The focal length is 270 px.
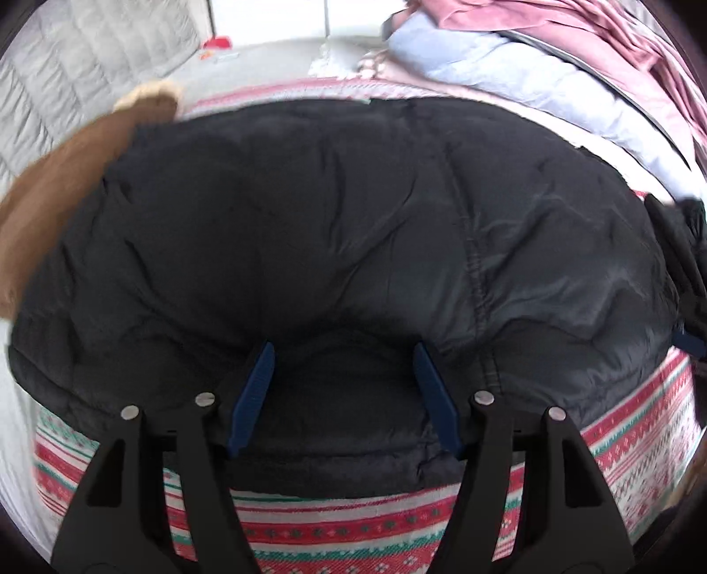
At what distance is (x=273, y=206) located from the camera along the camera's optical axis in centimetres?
14.0

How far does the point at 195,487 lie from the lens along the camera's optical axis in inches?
1.56

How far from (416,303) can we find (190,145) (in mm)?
199

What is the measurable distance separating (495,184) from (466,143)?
5.0 cm

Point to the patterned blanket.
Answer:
[362, 525]

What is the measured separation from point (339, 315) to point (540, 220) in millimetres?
147

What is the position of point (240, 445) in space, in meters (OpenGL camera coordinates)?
(-0.029, -0.046, -0.063)

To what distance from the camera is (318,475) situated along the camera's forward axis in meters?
0.092

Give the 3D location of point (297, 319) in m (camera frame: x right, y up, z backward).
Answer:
(-0.019, -0.016, -0.113)

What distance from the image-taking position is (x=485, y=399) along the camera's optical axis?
0.230 ft

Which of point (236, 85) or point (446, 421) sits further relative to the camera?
point (236, 85)

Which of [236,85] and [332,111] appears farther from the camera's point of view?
[236,85]

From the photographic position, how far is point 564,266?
0.421ft

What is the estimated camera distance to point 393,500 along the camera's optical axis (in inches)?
4.08

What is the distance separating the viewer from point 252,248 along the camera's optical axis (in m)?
0.126

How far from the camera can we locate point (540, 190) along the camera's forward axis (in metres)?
0.161

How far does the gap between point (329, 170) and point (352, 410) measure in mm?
130
